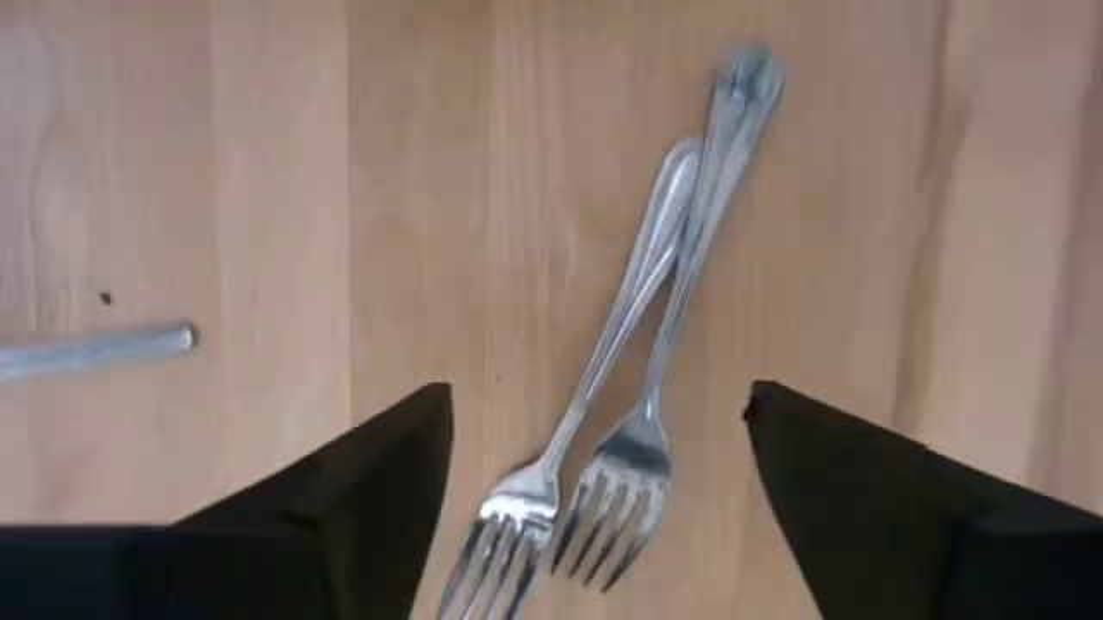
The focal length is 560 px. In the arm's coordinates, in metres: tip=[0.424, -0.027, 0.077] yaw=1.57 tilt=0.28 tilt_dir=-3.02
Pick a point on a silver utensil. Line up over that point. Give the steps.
Silver utensil: at (150, 343)
Going straight down, the gripper lands at: (594, 353)
Offset right in the picture ≈ -0.158 m
Offset up in the picture ≈ 0.003 m
Picture right, in the arm's axes = (cos(yaw), sin(yaw)) = (cos(1.57), sin(1.57)) = (0.001, 1.000)
Picture up, in the arm's axes = (-sin(yaw), cos(yaw)) = (-1.000, 0.001)
Move = offset right × picture right + offset up × picture up = -0.158 × (0.001, 1.000) + 0.003 × (-1.000, 0.001) = (-0.003, -0.158) m
Target = tip + move = (0.424, -0.027) + (-0.003, -0.158) = (0.421, -0.185) m
Length of the move = √((-0.003)² + (-0.158)²) = 0.158 m
Lined up before the move (within 0.02 m)? 0.158 ≥ 0.02, so no
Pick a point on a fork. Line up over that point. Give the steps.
Fork: at (629, 464)
Going straight down, the gripper lands at: (594, 353)
Offset right in the picture ≈ 0.012 m
Offset up in the picture ≈ -0.039 m
Picture right, in the arm's axes = (cos(yaw), sin(yaw)) = (cos(1.57), sin(1.57)) = (0.001, 1.000)
Picture up, in the arm's axes = (-sin(yaw), cos(yaw)) = (-1.000, 0.001)
Move = offset right × picture right + offset up × picture up = 0.012 × (0.001, 1.000) + (-0.039) × (-1.000, 0.001) = (0.039, 0.012) m
Target = tip + move = (0.424, -0.027) + (0.039, 0.012) = (0.463, -0.015) m
Length of the move = √(0.039² + 0.012²) = 0.041 m
Lined up before the move (within 0.02 m)? 0.041 ≥ 0.02, so no
